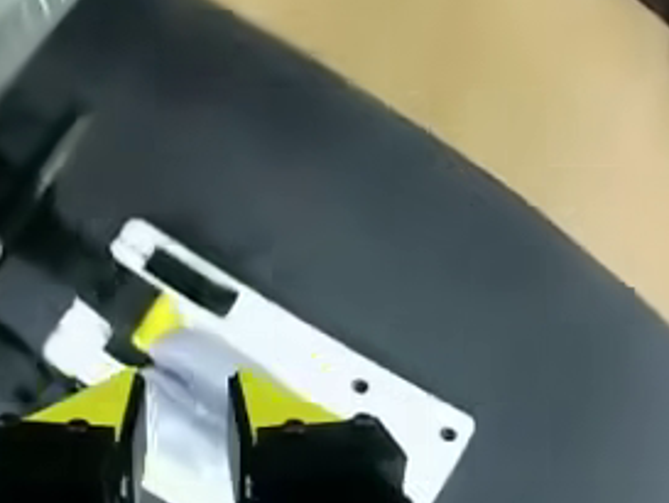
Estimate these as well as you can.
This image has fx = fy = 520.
What distance is there between the spot at pixel (631, 33) and the spot at pixel (469, 101)? Give it in metres. -> 0.85 m
Next, the distance between the spot at pixel (133, 185) and the spot at pixel (628, 28). Give it in metres. -> 1.88 m
Where along the depth axis is the spot at pixel (219, 231), counting from the camera? Give it in metres. -> 0.37 m
